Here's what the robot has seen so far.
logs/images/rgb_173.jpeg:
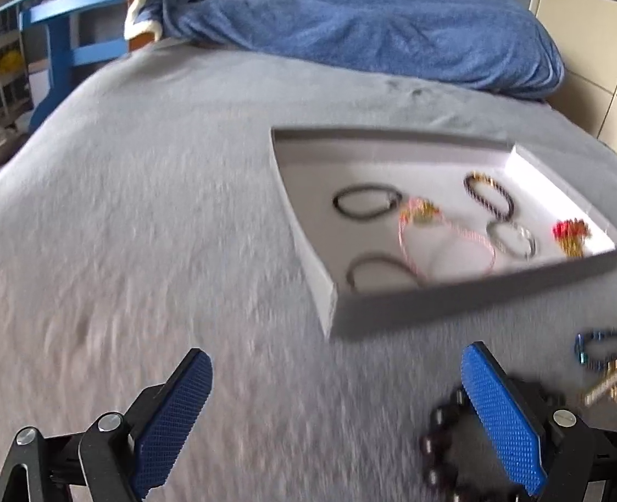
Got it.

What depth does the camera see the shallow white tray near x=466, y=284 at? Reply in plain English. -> Close to 0.154 m.
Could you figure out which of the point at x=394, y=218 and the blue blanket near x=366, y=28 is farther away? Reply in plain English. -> The blue blanket near x=366, y=28 is the farther one.
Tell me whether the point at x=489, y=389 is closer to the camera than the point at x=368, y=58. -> yes
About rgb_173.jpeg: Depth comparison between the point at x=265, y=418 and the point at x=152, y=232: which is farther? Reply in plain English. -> That's the point at x=152, y=232.
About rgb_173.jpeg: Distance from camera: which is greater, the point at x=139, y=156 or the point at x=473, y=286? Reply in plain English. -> The point at x=139, y=156 is further.
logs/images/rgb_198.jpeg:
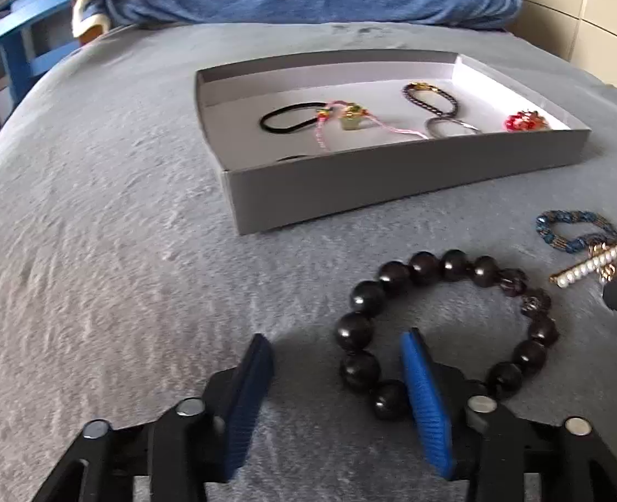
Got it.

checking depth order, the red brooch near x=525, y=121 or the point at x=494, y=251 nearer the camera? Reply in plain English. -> Closer: the point at x=494, y=251
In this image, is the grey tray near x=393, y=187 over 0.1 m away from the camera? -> yes
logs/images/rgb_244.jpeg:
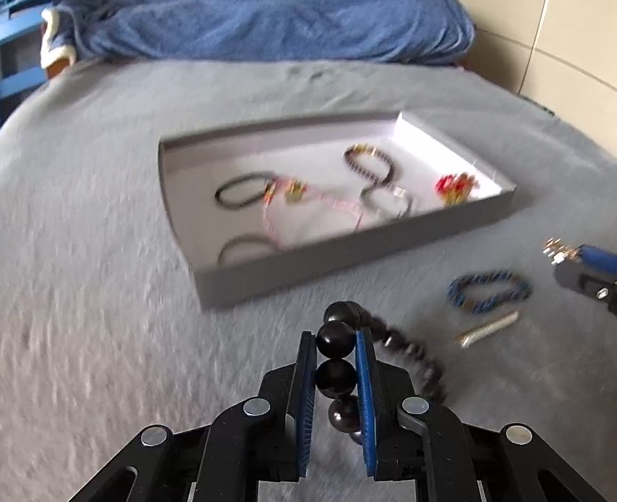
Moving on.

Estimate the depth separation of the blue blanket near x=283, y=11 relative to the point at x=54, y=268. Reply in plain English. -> 0.609 m, approximately.
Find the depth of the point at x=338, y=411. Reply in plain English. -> It's about 0.103 m away.
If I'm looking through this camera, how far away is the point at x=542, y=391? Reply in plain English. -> Maybe 0.157 m.
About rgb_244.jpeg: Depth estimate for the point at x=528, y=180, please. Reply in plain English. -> 0.374 m or so.
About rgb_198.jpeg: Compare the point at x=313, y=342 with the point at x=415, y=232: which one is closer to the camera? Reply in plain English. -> The point at x=313, y=342, by the look of it.
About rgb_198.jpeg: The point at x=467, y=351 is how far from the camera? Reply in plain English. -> Roughly 0.114 m.
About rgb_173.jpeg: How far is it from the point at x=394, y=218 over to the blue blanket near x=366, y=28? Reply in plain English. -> Straight line: 0.821 m.
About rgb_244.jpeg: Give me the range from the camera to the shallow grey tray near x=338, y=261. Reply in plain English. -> The shallow grey tray near x=338, y=261 sits about 0.216 m away.
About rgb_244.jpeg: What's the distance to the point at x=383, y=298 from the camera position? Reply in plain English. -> About 0.212 m.
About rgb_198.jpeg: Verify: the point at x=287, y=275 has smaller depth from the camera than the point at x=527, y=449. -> no
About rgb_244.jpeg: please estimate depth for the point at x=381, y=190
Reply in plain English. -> 0.308 m or so.
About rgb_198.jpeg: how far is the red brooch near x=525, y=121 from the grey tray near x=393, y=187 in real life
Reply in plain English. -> Around 0.182 m.
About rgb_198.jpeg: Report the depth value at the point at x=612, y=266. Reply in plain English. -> Looks like 0.132 m.
